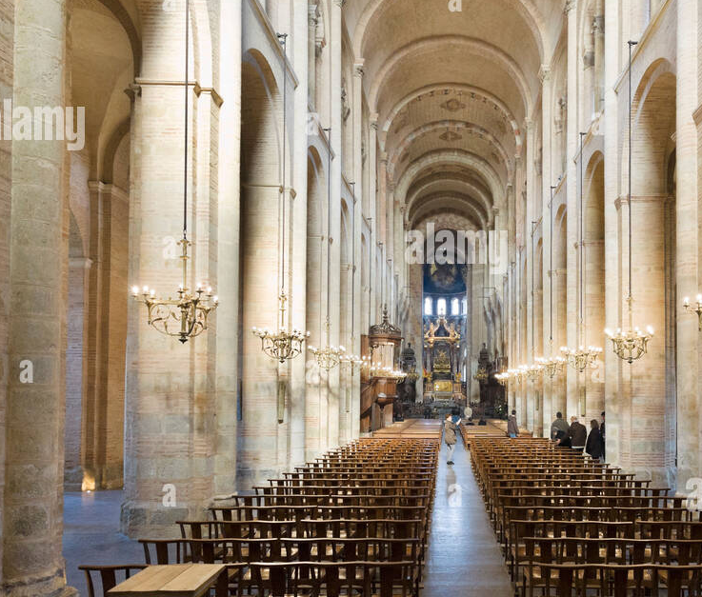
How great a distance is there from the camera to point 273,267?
62.1ft

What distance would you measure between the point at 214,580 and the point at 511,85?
39.9 metres

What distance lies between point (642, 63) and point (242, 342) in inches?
393

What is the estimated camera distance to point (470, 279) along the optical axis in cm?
6766

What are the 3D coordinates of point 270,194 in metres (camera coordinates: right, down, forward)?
(-1.63, -2.15, 19.06)

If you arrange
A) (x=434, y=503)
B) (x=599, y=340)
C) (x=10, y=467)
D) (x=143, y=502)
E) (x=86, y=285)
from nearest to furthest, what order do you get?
(x=10, y=467) → (x=143, y=502) → (x=434, y=503) → (x=86, y=285) → (x=599, y=340)

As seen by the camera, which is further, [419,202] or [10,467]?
[419,202]

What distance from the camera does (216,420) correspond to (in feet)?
49.5

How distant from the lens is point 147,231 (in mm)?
13126

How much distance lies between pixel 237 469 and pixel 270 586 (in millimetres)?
11967

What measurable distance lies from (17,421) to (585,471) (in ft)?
33.9

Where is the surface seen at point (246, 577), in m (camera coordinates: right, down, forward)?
(-0.91, 2.47, 8.20)

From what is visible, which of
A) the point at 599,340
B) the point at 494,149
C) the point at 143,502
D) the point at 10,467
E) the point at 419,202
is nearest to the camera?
the point at 10,467

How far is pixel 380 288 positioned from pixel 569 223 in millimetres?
17795

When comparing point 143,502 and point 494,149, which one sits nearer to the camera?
point 143,502

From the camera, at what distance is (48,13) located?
793cm

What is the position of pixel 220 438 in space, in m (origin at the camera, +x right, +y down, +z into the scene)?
(-2.09, 2.27, 15.04)

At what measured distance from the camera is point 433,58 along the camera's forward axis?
4196cm

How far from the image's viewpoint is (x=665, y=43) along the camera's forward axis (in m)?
16.1

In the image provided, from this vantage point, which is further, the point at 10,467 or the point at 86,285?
the point at 86,285

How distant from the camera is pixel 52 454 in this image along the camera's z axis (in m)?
7.87

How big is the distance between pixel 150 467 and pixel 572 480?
6.18 m

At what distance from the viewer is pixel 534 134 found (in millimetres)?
37838
